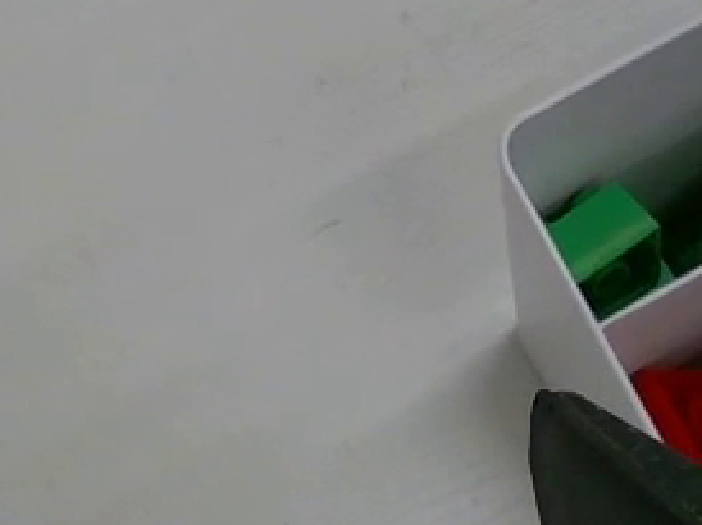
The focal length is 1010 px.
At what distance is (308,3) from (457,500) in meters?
0.217

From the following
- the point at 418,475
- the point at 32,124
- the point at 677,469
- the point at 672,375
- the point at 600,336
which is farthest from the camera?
the point at 32,124

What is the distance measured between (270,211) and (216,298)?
1.60 inches

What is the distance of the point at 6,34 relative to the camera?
446 millimetres

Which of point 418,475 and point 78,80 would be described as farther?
point 78,80

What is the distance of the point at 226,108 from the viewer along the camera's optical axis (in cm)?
41.4

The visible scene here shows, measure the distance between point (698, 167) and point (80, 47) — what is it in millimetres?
265

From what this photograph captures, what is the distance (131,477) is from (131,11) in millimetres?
207

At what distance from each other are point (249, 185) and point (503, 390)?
0.128m

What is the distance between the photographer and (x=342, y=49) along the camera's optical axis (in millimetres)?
418

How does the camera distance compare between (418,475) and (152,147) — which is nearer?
(418,475)

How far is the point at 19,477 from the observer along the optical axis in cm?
36.2

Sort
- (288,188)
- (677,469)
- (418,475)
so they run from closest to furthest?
(677,469) < (418,475) < (288,188)

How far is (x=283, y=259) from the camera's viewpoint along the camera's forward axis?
0.383 m

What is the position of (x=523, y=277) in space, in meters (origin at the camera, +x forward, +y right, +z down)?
(0.291, 0.049, 0.005)

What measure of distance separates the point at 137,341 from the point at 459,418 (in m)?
0.125

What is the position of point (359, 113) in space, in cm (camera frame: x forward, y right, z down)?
(40.4, 0.3, -5.9)

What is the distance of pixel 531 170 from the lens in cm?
26.3

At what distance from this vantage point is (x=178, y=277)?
386mm

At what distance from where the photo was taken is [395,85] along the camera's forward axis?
408 millimetres

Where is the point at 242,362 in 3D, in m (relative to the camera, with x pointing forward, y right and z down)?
(0.369, -0.041, 0.037)

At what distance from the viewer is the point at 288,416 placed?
0.358 meters

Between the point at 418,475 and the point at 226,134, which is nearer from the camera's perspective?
the point at 418,475
